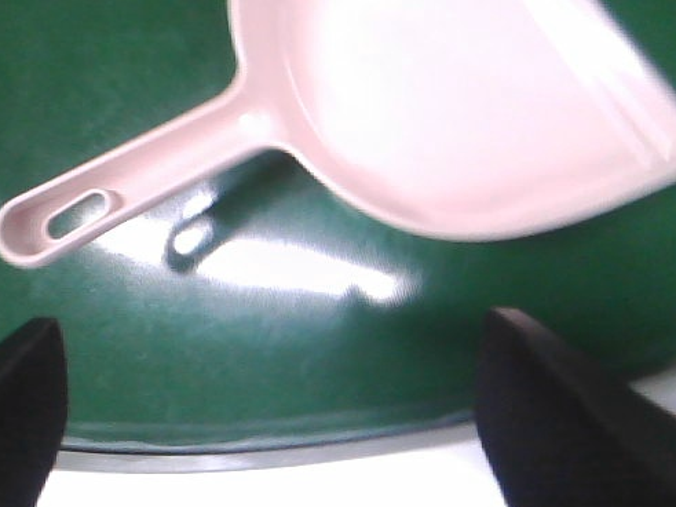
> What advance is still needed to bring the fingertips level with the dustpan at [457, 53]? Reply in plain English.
It's 0.244 m.
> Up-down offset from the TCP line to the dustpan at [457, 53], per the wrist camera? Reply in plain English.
It's 0.009 m up.
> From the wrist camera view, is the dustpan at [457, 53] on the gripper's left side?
No
